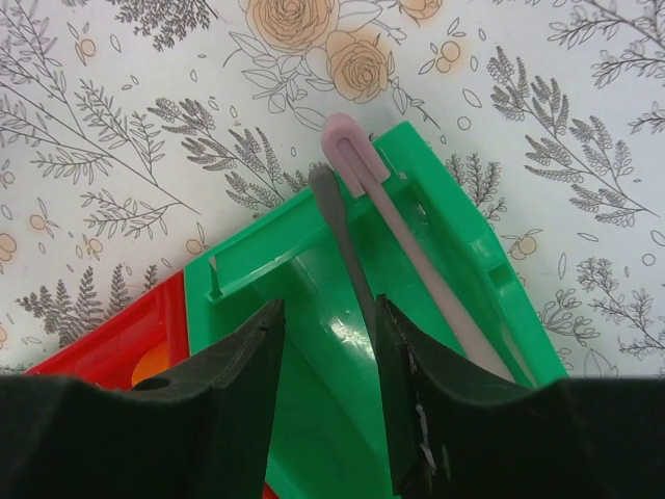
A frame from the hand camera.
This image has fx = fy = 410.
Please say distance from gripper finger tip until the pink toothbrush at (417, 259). About 4.2 cm.
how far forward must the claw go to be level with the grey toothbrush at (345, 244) About 2.5 cm.
